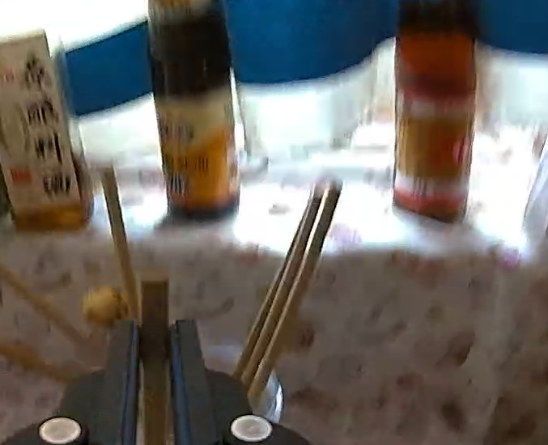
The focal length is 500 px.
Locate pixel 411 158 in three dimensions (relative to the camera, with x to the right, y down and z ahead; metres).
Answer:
(0.103, -0.046, 0.354)

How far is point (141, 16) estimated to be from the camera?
33.9cm

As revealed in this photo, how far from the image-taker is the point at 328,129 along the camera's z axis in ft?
1.02

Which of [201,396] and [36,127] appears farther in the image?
[36,127]

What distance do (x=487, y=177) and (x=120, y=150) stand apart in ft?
1.06

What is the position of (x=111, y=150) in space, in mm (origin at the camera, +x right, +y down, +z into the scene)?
(-137, -61, 401)

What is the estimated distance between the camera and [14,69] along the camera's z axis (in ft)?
1.01

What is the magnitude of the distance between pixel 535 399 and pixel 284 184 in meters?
0.31

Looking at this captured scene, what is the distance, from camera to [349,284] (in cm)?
35.0

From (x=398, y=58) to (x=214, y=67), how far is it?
5.27 inches

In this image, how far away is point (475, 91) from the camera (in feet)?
1.08

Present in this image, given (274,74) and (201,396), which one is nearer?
(201,396)

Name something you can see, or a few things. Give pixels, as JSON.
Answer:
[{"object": "wooden spoon", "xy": [120, 239]}]

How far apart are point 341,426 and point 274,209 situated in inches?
7.33

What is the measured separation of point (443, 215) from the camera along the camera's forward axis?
0.36m

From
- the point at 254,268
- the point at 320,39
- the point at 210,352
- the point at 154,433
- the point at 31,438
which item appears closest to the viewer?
the point at 31,438

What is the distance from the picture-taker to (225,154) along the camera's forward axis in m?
0.36

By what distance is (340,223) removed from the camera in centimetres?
37.2
